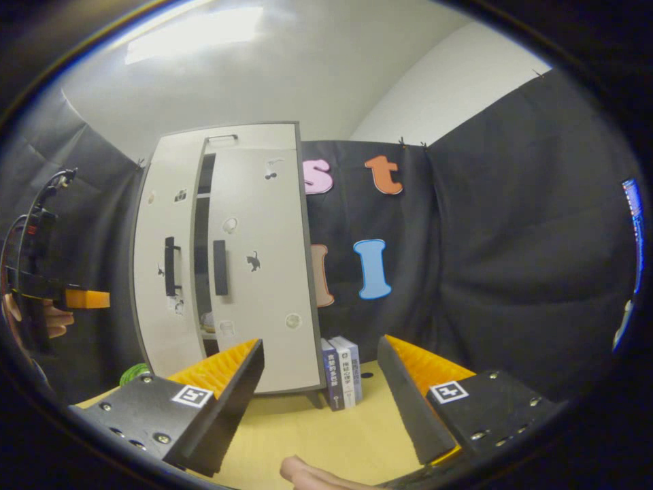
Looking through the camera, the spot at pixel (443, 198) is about 43 in away.
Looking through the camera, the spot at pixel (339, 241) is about 40 in away.
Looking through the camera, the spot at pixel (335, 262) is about 39 in away.
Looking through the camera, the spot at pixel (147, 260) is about 18 in away.
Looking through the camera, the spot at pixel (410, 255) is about 41 in away.
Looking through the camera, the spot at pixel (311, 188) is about 42 in away.
